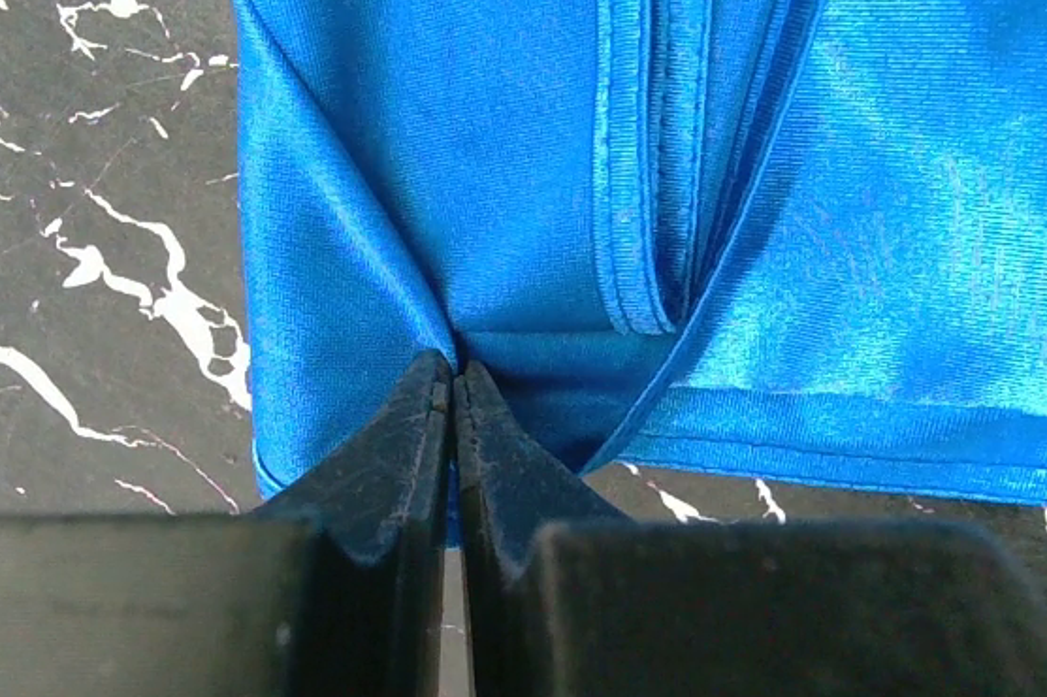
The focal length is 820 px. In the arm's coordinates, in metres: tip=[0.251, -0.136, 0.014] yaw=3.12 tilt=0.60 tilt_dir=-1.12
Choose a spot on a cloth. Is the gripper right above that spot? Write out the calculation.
Cloth: pixel (757, 106)
Going straight down, the gripper lands at: (450, 370)
Error right in the picture ≈ 0.047 m
Error up in the picture ≈ 0.051 m
Picture right, in the arm's axes = (cos(yaw), sin(yaw)) = (cos(3.12), sin(3.12)) = (-1.000, 0.022)
Picture up, in the arm's axes = (-sin(yaw), cos(yaw)) = (-0.022, -1.000)
Move = error right × picture right + error up × picture up = 0.047 × (-1.000, 0.022) + 0.051 × (-0.022, -1.000) = (-0.048, -0.050) m
Goal = tip + move = (0.251, -0.136) + (-0.048, -0.050) = (0.203, -0.186) m
Distance to move = √((-0.048)² + (-0.050)²) = 0.069 m
Lined up (within 0.02 m)? 0.069 ≥ 0.02, so no
